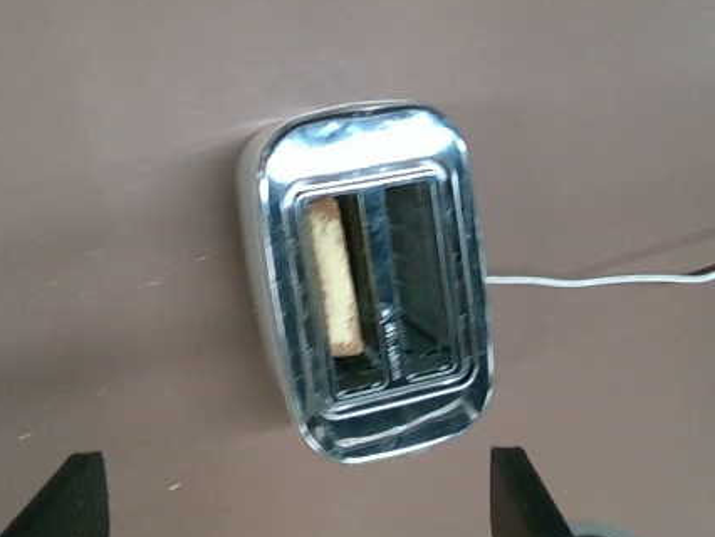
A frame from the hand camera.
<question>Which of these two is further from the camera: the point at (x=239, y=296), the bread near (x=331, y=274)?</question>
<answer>The point at (x=239, y=296)</answer>
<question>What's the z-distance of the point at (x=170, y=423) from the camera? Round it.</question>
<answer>About 24 inches</answer>
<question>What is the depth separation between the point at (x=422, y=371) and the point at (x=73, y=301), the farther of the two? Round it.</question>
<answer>About 4 inches</answer>
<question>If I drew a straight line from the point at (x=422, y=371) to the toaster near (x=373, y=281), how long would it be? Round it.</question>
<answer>About 3 inches</answer>
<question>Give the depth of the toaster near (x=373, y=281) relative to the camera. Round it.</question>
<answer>About 18 inches</answer>
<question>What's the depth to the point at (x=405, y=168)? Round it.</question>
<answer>About 17 inches</answer>
